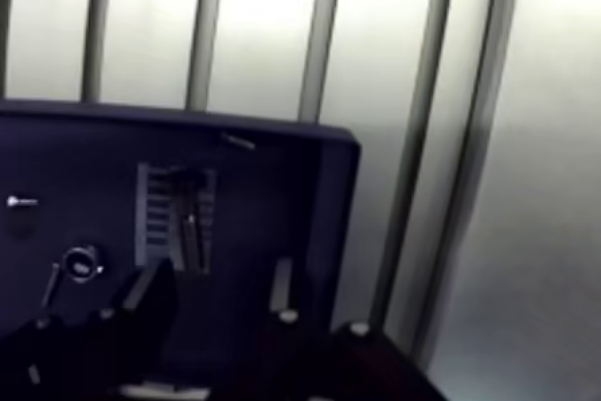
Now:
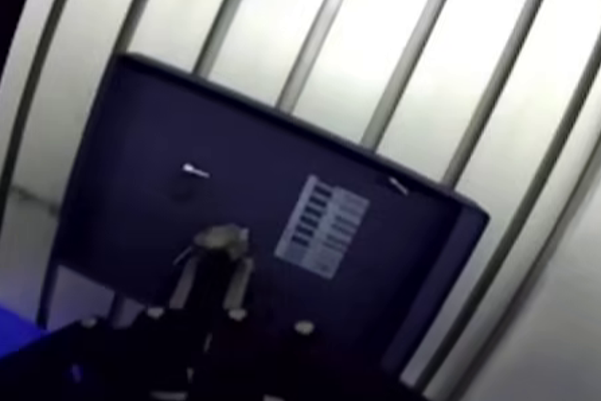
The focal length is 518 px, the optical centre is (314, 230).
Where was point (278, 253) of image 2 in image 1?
[140, 262]
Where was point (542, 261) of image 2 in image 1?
[463, 174]
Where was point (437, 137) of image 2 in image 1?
[272, 66]
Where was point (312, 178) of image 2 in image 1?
[142, 166]
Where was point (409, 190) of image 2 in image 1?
[254, 142]
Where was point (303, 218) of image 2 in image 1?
[150, 215]
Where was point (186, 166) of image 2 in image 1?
[9, 199]
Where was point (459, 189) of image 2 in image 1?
[322, 119]
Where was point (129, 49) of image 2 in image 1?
out of view
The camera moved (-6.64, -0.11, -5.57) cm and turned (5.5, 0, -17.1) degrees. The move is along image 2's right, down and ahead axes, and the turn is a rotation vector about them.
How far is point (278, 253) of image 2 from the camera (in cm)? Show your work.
In image 1: (140, 262)
Lens distortion: too large to triangulate
Estimated depth ≈ 28.9 cm
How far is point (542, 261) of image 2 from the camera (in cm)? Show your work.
In image 1: (463, 174)
Lens distortion: too large to triangulate
Estimated depth ≈ 29.0 cm
